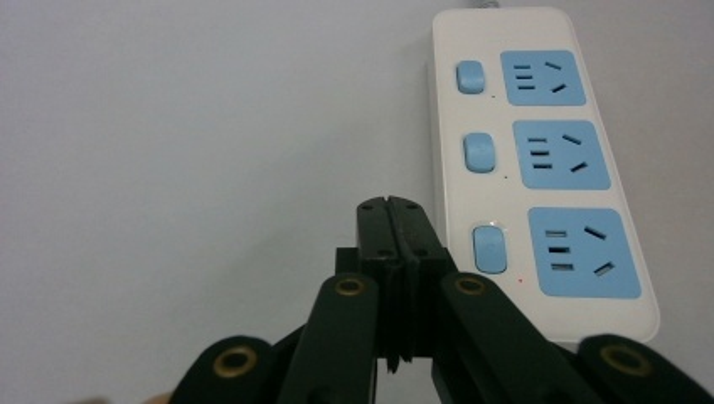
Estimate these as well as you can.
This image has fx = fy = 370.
Edge to edge, the blue switch near (x=489, y=243) spans 0.01m.
In the real world, the longest dimension of the blue switch near (x=489, y=243) is about 0.02m.
